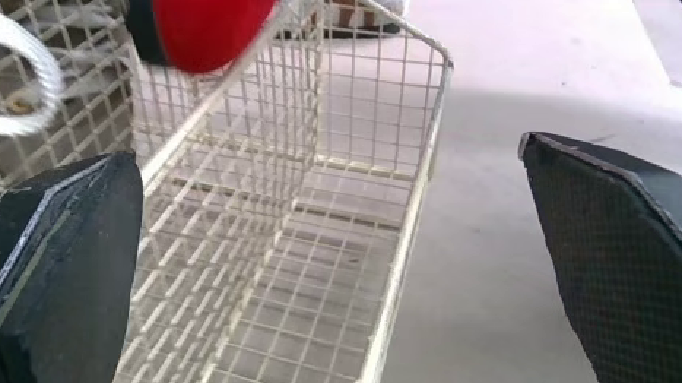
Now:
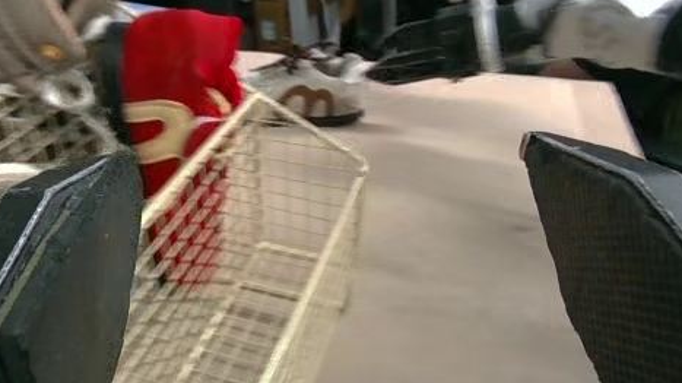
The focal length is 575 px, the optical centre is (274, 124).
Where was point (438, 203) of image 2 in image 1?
[504, 114]
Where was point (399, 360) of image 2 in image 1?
[487, 282]
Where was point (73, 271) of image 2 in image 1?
on the gripper
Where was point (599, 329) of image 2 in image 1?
on the gripper
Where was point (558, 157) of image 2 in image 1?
on the gripper
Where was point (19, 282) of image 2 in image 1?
on the gripper
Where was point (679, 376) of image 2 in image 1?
on the gripper
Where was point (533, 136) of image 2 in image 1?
on the gripper
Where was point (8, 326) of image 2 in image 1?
on the gripper
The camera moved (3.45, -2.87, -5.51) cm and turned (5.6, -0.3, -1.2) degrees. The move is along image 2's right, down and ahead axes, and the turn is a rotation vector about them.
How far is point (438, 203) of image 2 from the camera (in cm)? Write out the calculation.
In image 1: (504, 114)
Lens distortion: small
With the camera's turn undone = (504, 114) rotated by (-5.6, 0.3, 1.2) degrees = (508, 175)
Shift in x = 508 − 438 = 70 px
Pixels from centre = 508 − 274 = 234 px
Depth = (focal length × move right − pixels from centre × move ahead) ÷ shift = (575 × 3.45 − 234 × (-5.51)) ÷ 70 = (1983.75 − (-1289.34)) ÷ 70 = 3273.09 ÷ 70 = 46.8 cm
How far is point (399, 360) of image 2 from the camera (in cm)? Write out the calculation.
In image 1: (487, 282)
Lens distortion: small
With the camera's turn undone = (487, 282) rotated by (-5.6, 0.3, 1.2) degrees = (493, 349)
Shift in x = 493 − 399 = 94 px
Pixels from centre = 493 − 274 = 219 px
Depth = (focal length × move right − pixels from centre × move ahead) ÷ shift = (575 × 3.45 − 219 × (-5.51)) ÷ 94 = (1983.75 − (-1206.69)) ÷ 94 = 3190.44 ÷ 94 = 33.9 cm
